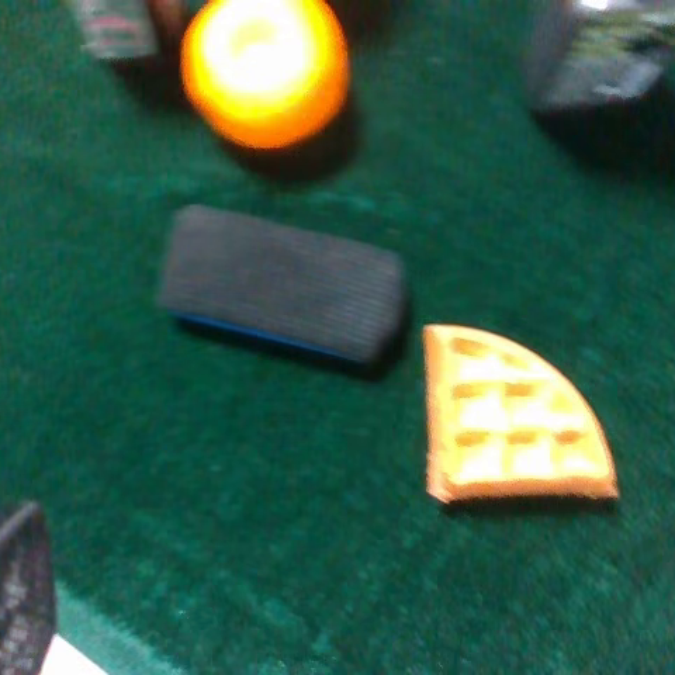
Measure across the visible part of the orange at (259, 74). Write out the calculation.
Real span ≈ 8.3 cm
Edges: (182, 74), (349, 74)
Span in the image = 349 − 182 = 167 px
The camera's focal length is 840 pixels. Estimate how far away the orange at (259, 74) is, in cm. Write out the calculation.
Distance from the camera = focal length × real span ÷ span in the image = 840 × 8.3 ÷ 167 = 41.7 cm
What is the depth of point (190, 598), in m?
0.41
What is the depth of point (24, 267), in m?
0.44
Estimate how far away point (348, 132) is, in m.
0.46
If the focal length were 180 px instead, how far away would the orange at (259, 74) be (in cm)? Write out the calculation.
Distance from the camera = focal length × real span ÷ span in the image = 180 × 8.3 ÷ 167 = 8.9 cm
